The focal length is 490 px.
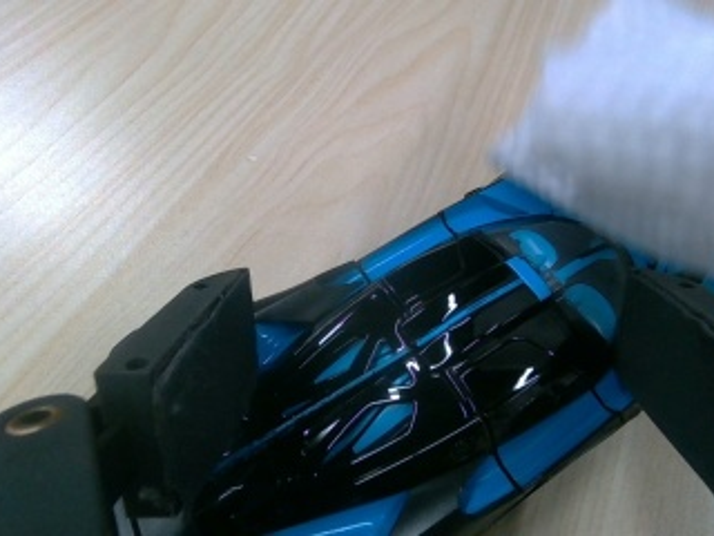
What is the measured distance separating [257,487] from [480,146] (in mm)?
133

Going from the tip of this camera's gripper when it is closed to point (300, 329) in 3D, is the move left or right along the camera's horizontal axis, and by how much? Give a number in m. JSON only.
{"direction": "left", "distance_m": 0.029}

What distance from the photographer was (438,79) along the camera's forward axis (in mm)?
190

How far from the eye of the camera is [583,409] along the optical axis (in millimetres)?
90

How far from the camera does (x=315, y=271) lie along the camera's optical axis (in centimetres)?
14.6

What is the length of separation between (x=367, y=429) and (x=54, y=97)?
0.195 m

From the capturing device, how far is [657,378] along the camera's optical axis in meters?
0.076

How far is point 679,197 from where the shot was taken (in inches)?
3.63

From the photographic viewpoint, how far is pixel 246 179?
16.9 cm

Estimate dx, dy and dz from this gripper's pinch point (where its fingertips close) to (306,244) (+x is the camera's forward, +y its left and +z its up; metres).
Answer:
(0.040, 0.033, 0.015)

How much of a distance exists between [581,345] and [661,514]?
51mm

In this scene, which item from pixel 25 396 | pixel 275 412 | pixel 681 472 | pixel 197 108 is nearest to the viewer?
pixel 275 412

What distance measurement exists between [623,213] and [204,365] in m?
0.088

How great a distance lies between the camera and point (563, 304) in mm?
93

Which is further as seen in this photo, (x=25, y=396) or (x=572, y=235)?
(x=25, y=396)

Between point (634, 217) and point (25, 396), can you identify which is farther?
point (25, 396)

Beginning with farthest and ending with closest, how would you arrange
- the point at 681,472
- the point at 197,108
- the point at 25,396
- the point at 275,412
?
the point at 197,108 → the point at 25,396 → the point at 681,472 → the point at 275,412

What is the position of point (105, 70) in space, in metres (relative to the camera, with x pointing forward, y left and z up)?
(0.210, 0.105, 0.083)

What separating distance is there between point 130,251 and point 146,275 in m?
0.012

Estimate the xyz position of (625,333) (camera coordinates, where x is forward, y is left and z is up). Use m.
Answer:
(0.084, -0.049, -0.012)

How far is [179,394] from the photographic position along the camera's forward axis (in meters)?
0.063

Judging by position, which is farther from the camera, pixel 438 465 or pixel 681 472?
pixel 681 472

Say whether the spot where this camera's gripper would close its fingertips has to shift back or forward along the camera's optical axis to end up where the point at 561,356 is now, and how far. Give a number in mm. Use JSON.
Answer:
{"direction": "back", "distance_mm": 22}

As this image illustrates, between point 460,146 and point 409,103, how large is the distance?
0.030 m

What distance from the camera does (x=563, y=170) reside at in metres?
0.108

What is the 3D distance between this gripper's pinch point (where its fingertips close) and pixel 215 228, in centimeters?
8.0

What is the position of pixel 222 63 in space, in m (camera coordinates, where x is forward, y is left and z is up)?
(0.207, 0.056, 0.085)
